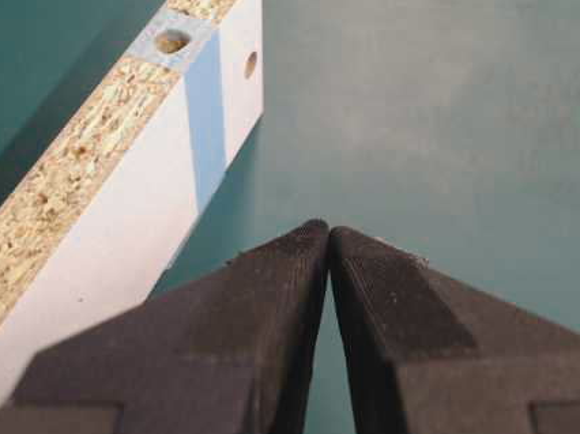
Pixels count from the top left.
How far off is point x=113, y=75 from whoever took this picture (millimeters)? 197 mm
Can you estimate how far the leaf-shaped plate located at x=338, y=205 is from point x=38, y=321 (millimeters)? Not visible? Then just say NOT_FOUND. NOT_FOUND
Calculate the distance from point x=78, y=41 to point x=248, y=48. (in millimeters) 71 mm
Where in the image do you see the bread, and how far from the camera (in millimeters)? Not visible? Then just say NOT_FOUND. NOT_FOUND
